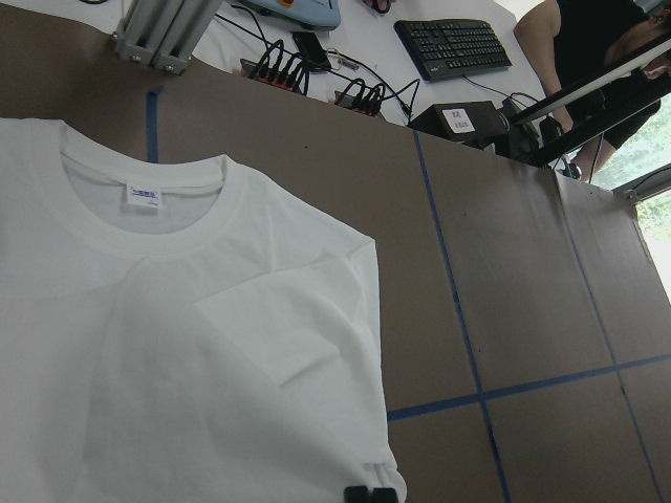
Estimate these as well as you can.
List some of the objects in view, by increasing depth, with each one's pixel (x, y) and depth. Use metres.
1. black power strip: [249, 67]; 0.695 m
2. black smartphone: [308, 46]; 0.820 m
3. black power adapter box: [472, 124]; 0.937 m
4. black keyboard: [446, 48]; 1.113 m

